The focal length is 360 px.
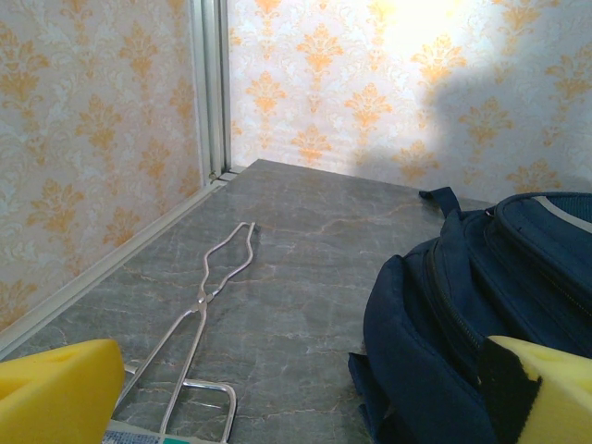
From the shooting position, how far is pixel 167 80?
439 millimetres

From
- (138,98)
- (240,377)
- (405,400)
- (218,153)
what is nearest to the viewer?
(405,400)

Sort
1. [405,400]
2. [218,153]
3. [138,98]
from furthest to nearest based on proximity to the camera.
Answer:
1. [218,153]
2. [138,98]
3. [405,400]

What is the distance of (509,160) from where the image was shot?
1.458 feet

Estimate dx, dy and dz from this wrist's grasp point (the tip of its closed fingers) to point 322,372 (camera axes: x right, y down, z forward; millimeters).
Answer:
(19, 63, 144)

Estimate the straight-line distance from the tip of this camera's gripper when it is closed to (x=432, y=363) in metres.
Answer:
0.101

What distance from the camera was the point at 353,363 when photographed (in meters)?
0.227

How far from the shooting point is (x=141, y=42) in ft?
1.259

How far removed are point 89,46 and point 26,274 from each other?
212mm

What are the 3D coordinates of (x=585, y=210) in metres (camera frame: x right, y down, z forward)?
(0.223, -0.010, 0.274)

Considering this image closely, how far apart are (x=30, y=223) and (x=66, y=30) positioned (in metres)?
0.168

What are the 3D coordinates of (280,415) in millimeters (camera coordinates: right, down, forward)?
(-6, 112, 210)

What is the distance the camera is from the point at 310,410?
0.214m

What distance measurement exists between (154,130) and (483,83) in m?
0.391

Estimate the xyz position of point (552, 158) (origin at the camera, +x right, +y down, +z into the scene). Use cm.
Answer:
(31.0, -7.6, 42.7)

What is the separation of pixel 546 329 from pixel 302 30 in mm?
420

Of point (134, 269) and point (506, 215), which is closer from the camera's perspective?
point (506, 215)

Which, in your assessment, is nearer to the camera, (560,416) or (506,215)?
(560,416)

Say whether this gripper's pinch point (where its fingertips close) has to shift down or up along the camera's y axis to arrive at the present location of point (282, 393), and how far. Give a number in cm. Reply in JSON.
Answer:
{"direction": "down", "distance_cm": 7.0}

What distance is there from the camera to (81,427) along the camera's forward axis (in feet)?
0.266

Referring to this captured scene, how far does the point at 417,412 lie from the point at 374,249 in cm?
20.6

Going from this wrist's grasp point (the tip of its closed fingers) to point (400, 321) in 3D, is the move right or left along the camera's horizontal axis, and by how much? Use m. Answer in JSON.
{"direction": "right", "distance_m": 0.055}

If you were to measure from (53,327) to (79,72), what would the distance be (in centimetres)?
22.2

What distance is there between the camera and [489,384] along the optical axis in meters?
0.088

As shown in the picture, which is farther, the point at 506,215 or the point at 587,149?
the point at 587,149

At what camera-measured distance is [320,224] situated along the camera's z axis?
40.1 centimetres

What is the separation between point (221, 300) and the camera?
0.956ft
